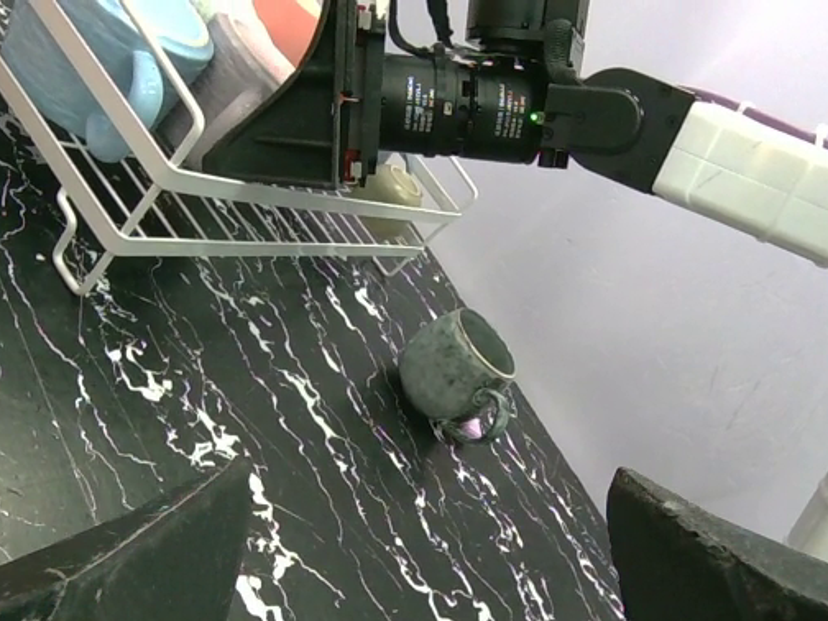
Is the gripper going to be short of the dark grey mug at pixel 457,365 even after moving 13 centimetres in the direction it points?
Yes

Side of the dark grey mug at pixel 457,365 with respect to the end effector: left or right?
To grasp the dark grey mug at pixel 457,365, the jaws have to slide right.

